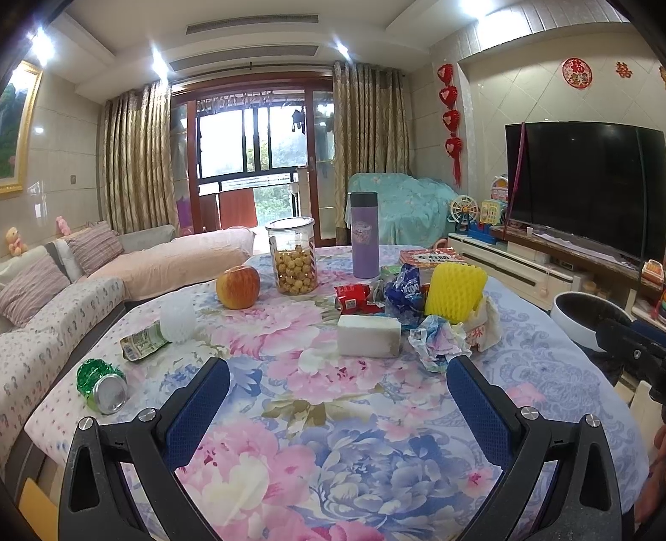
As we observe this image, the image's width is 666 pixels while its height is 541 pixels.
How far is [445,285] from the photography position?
316 millimetres

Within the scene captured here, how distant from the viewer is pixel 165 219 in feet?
7.13

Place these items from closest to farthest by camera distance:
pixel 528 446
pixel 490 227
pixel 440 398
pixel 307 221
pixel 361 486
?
1. pixel 528 446
2. pixel 361 486
3. pixel 440 398
4. pixel 307 221
5. pixel 490 227

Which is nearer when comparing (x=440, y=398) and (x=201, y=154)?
(x=440, y=398)

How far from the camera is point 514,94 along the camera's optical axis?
4.053 feet

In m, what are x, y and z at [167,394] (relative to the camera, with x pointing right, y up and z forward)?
(-0.199, -0.144, 0.240)

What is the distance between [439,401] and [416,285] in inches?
6.57

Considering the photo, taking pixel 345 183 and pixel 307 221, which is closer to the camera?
pixel 307 221

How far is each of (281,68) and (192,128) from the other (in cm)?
111.3

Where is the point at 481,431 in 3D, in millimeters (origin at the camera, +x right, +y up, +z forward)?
(51, -55, 66)

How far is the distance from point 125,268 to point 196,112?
1811mm

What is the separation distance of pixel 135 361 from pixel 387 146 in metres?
2.87

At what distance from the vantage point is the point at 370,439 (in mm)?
192

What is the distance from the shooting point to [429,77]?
80.54 inches

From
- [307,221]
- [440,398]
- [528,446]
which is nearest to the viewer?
[528,446]

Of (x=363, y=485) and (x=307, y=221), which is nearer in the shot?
(x=363, y=485)

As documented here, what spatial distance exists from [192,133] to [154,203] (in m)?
0.81

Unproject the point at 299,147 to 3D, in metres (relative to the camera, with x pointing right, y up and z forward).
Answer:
(-0.516, 1.879, 3.663)

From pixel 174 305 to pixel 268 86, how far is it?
2967mm

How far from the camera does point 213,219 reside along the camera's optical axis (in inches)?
139.05

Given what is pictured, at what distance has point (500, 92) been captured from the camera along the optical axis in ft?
4.42

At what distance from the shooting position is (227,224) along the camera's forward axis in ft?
12.01

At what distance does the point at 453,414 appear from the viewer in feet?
0.67
